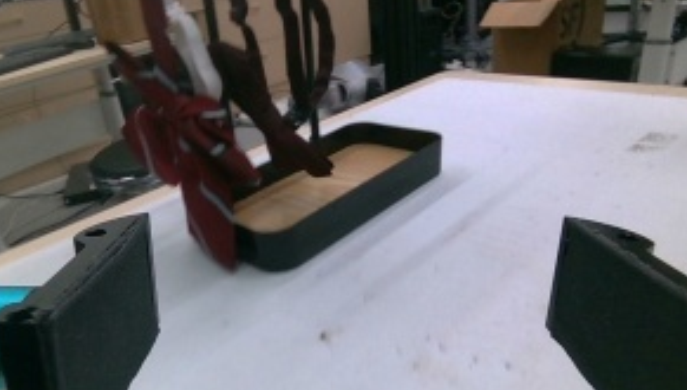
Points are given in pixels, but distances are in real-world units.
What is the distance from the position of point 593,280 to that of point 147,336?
0.081 m

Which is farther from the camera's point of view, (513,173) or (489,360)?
(513,173)

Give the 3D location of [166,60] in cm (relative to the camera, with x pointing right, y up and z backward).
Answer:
(-10.3, 7.8, -29.2)

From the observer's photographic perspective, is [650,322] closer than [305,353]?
Yes

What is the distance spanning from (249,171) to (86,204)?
6.691ft

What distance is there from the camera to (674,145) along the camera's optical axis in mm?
442

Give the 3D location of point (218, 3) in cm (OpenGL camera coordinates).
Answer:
(-67.6, 102.5, -273.7)

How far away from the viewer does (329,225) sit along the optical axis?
0.333 m

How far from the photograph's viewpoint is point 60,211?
2.024m

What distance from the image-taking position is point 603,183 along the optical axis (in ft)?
1.286

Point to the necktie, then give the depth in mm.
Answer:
(185, 131), 288 mm

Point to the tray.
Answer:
[357,180]

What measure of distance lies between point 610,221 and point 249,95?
246mm

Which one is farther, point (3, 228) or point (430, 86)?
point (3, 228)

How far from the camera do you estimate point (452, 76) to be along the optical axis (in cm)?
79.9

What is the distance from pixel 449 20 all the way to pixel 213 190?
148.80 inches

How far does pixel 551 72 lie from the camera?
2.222m

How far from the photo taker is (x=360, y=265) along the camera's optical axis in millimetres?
316

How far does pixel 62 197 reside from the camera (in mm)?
2161
